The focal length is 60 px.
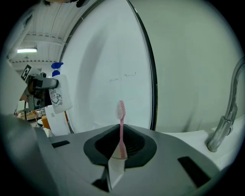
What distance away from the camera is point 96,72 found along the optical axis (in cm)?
27.6

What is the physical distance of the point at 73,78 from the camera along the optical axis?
0.484 m

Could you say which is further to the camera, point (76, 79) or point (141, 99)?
point (76, 79)

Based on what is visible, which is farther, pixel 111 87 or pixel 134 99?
pixel 111 87

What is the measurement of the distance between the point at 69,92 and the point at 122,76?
0.797m

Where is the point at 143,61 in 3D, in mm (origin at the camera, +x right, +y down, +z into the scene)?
(66, -114, 161)

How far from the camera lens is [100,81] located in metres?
0.266

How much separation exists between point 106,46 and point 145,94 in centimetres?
28.9

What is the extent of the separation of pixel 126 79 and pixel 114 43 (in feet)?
0.607

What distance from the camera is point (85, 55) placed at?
32.9 centimetres

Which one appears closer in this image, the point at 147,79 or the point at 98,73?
the point at 147,79

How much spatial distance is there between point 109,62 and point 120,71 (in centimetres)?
8.2

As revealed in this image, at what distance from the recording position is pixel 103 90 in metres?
0.262

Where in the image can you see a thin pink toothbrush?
(121, 126)

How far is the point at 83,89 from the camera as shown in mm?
368

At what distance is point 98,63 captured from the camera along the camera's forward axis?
0.869ft

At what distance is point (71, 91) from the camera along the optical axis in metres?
0.561

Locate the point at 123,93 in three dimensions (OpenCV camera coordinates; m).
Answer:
(0.003, -0.013, 0.211)
